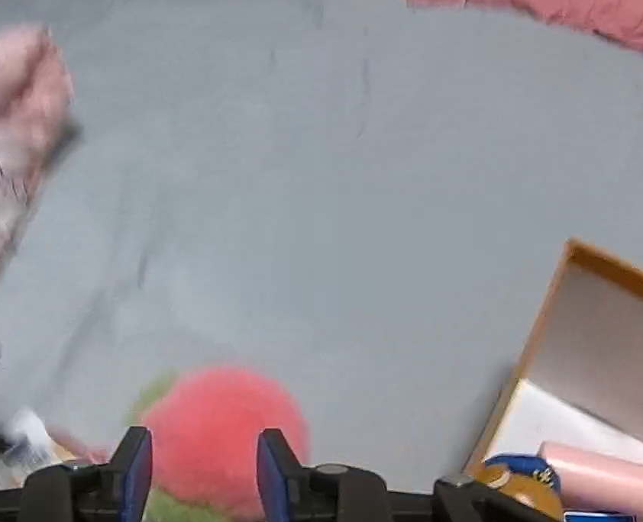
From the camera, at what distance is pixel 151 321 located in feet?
1.25

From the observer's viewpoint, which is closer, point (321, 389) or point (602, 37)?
point (321, 389)

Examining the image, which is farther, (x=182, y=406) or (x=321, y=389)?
(x=321, y=389)

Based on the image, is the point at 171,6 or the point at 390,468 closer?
the point at 390,468

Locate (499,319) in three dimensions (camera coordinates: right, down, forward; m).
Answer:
(0.127, 0.039, 0.395)

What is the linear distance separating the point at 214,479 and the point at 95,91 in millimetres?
515

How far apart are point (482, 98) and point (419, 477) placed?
18.04 inches

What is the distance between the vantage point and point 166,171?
504 millimetres

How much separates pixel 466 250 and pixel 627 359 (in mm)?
173

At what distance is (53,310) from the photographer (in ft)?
1.25

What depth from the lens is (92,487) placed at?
9.0 centimetres

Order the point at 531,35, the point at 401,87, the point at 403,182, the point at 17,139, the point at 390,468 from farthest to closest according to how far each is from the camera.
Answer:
the point at 531,35 → the point at 401,87 → the point at 403,182 → the point at 17,139 → the point at 390,468

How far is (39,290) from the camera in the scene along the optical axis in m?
0.40

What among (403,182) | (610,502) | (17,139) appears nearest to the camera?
(610,502)

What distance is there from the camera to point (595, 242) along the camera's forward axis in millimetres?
462

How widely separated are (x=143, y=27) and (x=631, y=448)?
772 mm

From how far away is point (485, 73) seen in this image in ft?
2.21

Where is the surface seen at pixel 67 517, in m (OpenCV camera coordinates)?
(-0.035, 0.037, 0.072)

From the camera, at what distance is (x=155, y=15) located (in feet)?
2.60

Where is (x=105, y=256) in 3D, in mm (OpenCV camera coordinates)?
(-165, -5, 424)

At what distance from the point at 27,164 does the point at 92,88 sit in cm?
21.7

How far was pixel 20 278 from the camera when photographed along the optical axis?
402 mm

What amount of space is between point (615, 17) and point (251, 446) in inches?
36.57
